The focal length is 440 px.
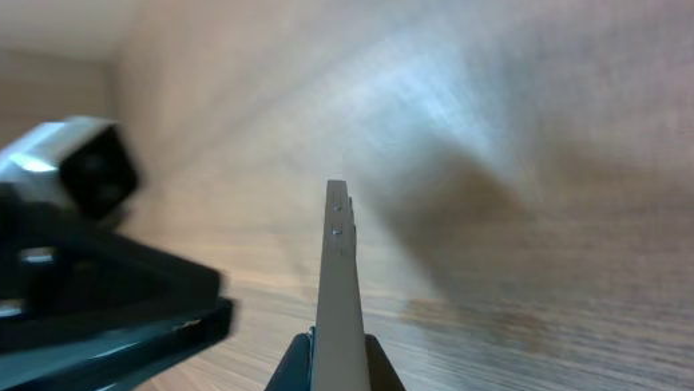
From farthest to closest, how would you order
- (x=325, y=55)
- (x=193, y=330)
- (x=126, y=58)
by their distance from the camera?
(x=126, y=58) > (x=325, y=55) > (x=193, y=330)

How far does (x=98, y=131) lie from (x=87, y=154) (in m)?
0.01

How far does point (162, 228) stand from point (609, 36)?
21.88 inches

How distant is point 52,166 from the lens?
179 mm

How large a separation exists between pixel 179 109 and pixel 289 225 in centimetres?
26.8

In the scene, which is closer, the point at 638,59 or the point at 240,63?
the point at 638,59

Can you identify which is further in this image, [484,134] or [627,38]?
[484,134]

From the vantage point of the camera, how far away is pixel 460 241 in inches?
8.29

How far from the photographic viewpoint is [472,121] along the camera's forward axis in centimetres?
20.2

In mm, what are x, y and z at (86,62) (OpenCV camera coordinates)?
(-483, -246, 786)

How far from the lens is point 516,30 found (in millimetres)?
184

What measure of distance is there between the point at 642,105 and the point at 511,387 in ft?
0.42

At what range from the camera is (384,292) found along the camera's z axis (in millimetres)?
253

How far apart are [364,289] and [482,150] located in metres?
0.12

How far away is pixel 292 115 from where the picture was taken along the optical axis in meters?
0.32

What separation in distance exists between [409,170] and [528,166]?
0.07 m

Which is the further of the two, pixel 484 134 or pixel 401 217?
pixel 401 217

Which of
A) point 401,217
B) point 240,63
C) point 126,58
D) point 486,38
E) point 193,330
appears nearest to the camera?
point 193,330

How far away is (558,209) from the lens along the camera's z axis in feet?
0.57

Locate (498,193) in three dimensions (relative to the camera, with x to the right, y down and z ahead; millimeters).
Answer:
(67, -1, 194)

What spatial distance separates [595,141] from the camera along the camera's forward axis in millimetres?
162

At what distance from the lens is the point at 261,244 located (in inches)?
14.39

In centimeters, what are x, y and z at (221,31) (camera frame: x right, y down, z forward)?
(-12.0, -15.6, 40.9)
